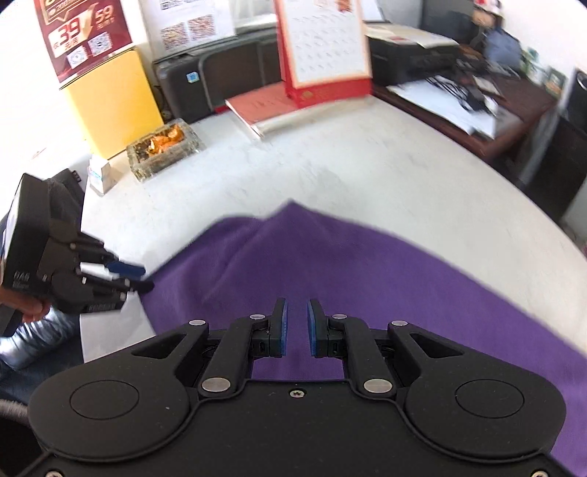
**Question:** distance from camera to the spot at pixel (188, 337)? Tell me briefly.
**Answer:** Around 7.9 cm.

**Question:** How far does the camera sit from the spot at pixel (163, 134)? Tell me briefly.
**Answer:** Approximately 51.6 cm.

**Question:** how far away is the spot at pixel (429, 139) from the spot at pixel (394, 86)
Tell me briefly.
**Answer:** Just about 29.3 cm.

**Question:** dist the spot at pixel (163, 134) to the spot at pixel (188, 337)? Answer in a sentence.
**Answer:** That's roughly 57.1 cm.

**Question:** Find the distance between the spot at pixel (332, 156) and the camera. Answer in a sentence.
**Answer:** That's 43.6 cm.

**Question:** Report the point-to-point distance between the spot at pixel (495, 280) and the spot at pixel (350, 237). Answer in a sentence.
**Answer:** That's roughly 19.6 cm.

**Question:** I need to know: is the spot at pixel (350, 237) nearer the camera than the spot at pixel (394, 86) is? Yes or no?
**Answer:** yes

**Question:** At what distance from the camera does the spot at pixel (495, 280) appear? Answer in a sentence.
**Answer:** It's 27.0 cm away.

